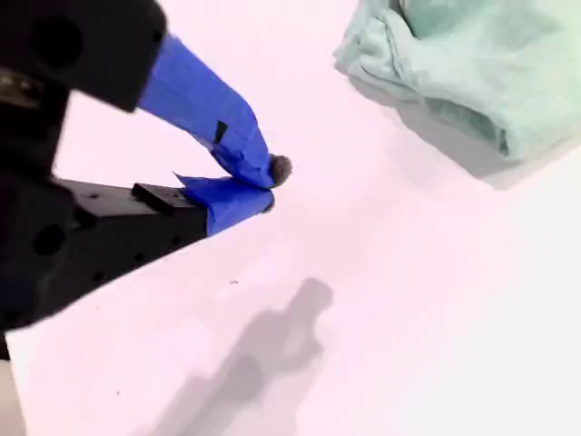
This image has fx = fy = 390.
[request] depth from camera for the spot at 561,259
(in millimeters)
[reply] About 119 mm
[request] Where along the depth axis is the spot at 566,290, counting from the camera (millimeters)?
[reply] About 116 mm
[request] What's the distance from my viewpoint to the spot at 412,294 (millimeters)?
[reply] About 139 mm
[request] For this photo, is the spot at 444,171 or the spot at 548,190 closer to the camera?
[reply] The spot at 548,190
